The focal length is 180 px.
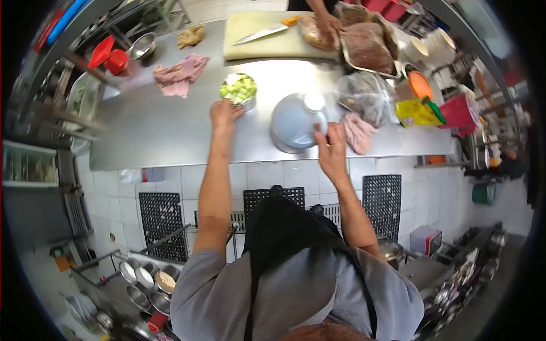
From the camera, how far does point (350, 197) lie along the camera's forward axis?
38.4cm

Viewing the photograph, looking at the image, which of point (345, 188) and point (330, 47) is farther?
point (330, 47)

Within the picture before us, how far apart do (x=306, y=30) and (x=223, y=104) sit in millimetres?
450

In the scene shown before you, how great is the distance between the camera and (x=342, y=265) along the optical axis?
0.801 feet

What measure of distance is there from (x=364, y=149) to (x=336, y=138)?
0.285 metres

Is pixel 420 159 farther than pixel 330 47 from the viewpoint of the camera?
Yes

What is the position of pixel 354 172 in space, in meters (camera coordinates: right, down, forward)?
(0.723, 0.070, 1.391)

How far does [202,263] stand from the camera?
252 millimetres

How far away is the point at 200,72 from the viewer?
1.931ft

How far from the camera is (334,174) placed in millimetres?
383

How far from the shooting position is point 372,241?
0.375 metres

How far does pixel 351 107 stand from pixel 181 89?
2.096 ft

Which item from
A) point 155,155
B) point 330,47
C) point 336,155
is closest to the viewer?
point 336,155

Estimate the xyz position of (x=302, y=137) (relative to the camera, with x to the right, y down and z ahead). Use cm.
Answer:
(7.8, -6.6, 41.9)

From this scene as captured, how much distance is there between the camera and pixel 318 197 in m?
1.402

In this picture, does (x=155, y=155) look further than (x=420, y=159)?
No

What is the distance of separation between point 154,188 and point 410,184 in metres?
2.481

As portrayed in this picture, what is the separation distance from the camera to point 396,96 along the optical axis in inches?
21.02

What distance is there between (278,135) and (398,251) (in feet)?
2.987

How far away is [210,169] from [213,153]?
42mm

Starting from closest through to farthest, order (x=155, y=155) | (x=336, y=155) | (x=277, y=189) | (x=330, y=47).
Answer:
(x=336, y=155) < (x=330, y=47) < (x=155, y=155) < (x=277, y=189)

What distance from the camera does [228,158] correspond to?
465 millimetres

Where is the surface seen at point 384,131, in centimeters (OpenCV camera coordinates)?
(44.3, -12.9, 57.1)
